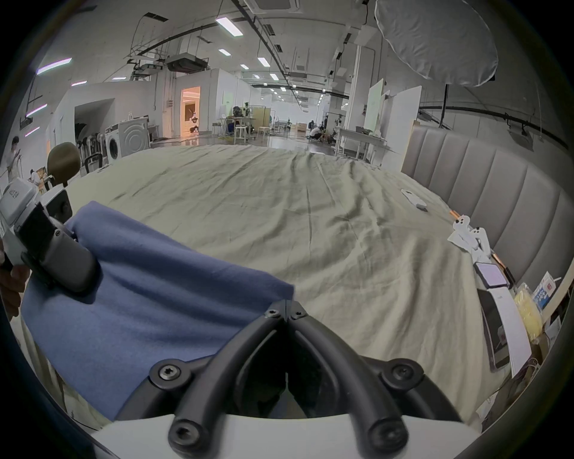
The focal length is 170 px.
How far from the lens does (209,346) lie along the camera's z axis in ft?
0.370

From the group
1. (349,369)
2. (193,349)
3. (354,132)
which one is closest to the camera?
(349,369)

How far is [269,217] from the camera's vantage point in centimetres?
27.9

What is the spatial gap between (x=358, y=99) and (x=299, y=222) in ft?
20.078

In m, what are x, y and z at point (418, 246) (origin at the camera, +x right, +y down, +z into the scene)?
(0.248, 0.032, 0.259)

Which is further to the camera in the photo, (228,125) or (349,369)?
(228,125)

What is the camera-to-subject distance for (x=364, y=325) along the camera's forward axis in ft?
0.466

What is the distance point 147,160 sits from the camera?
0.594m

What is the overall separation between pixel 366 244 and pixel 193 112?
27.342 ft

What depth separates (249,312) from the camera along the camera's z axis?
14.0 centimetres

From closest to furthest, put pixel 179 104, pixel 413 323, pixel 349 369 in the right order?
pixel 349 369, pixel 413 323, pixel 179 104

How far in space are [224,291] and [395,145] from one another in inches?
130.72

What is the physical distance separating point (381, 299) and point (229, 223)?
0.233m

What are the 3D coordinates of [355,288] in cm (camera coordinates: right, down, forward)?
(7.9, 6.9, 18.0)

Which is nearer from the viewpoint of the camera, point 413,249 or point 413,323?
point 413,323

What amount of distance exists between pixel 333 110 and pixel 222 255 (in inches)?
292.27

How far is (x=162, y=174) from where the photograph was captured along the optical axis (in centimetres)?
40.6

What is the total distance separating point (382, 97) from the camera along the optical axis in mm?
2630

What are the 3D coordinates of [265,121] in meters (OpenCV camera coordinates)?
(-0.868, -4.225, 5.709)

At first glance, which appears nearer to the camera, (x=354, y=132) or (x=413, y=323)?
(x=413, y=323)

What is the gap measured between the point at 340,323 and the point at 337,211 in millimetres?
225

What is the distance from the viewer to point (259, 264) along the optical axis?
0.194m

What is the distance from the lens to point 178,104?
4.819 meters
